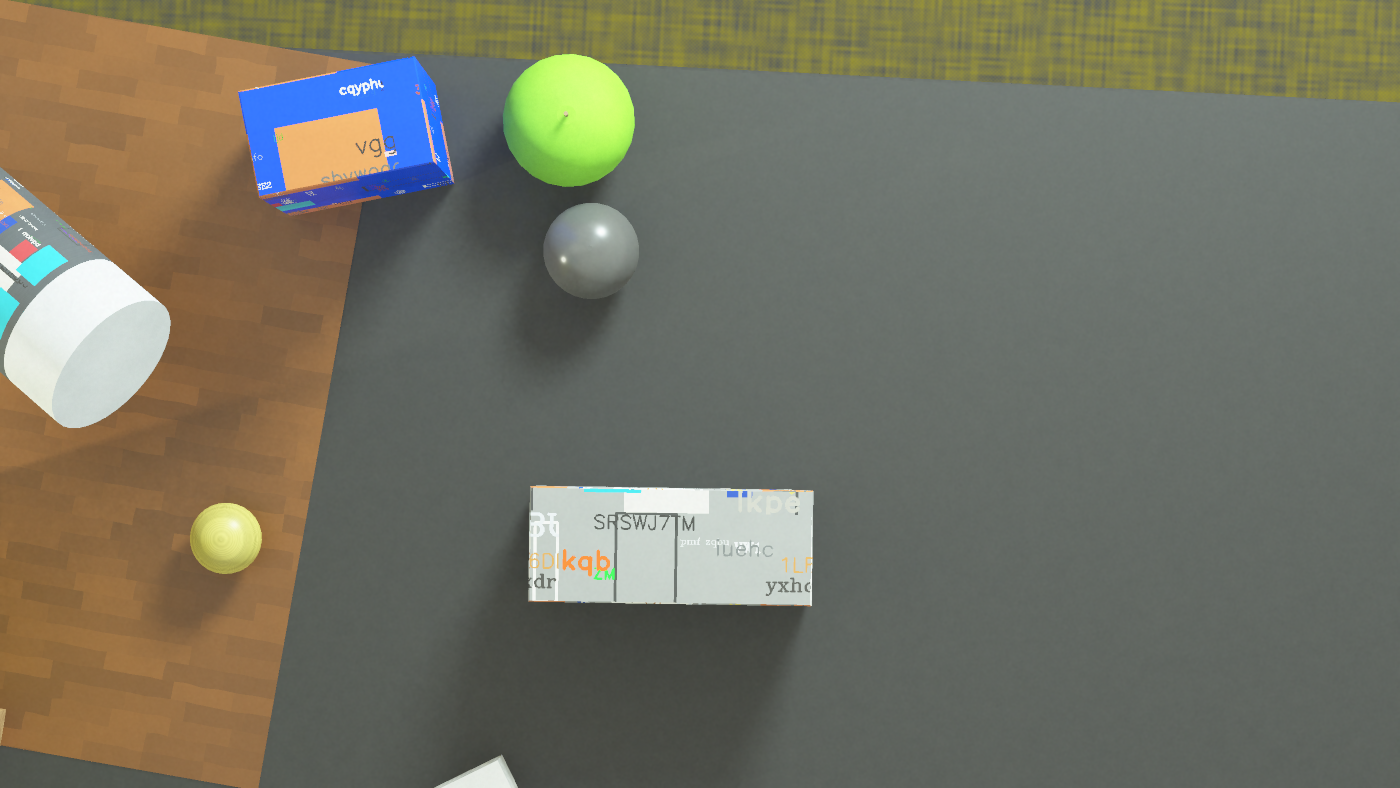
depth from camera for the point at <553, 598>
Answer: The distance between the lens and the point at <553, 598> is 2.23 metres.
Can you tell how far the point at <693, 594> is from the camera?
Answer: The distance between the lens and the point at <693, 594> is 2.23 metres.
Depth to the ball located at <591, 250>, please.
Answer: As far as I can tell, the ball located at <591, 250> is 2.27 metres from the camera.
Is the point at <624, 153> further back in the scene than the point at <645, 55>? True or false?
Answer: false
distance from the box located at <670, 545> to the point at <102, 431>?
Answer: Between the box located at <670, 545> and the point at <102, 431>, the distance is 0.37 metres.
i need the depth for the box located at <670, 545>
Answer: The depth at the box located at <670, 545> is 2.23 metres.
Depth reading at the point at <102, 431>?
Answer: Relative to the camera, the point at <102, 431> sits at a depth of 2.33 metres.
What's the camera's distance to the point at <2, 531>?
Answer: The point at <2, 531> appears at a camera distance of 2.32 metres.
